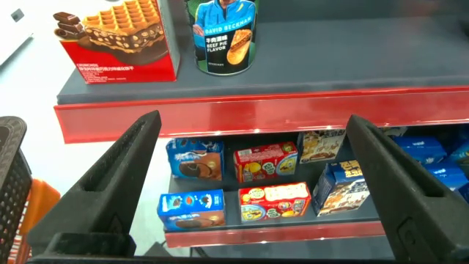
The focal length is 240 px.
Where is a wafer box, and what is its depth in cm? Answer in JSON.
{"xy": [116, 35], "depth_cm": 21.0}
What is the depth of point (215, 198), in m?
0.490
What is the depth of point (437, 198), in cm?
7.7
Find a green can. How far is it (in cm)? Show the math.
Location: (222, 18)
Endpoints: (193, 37), (255, 37)
Size in pixels = 255 - 193 = 62 px
Real size ~ 6.0 cm
Distance = focal length * real size / size in pixels = 240 * 6.0 / 62 = 23.2 cm
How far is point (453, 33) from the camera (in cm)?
29.9
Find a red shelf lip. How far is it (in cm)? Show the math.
Location: (253, 114)
Endpoints: (261, 95), (263, 132)
Size in pixels = sqrt((263 - 261)**2 + (132 - 95)**2) = 37 px
Real size ~ 4.0 cm
Distance = focal length * real size / size in pixels = 240 * 4.0 / 37 = 25.9 cm
